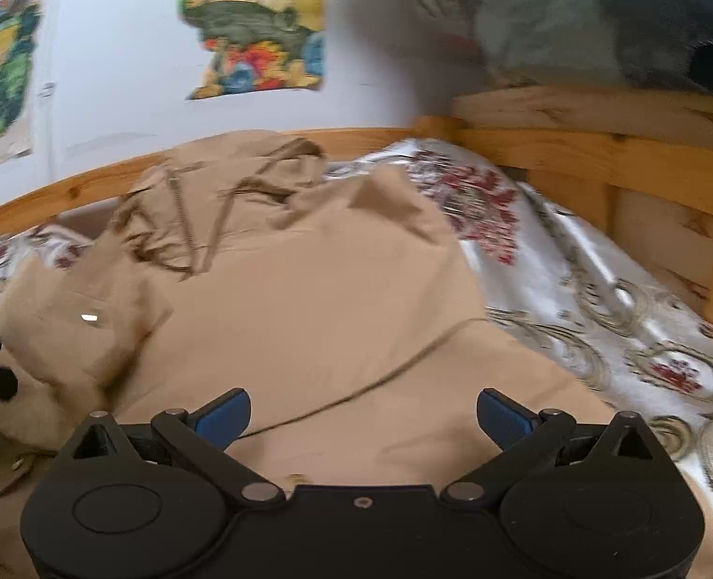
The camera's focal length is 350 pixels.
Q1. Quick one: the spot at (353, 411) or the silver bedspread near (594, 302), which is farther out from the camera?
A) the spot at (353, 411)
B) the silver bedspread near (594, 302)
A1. B)

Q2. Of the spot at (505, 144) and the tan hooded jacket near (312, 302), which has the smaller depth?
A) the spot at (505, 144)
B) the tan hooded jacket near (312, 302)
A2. B)

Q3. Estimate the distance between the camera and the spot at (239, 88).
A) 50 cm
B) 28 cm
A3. A)

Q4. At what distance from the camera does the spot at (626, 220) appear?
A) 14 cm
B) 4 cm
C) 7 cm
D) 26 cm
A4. D)

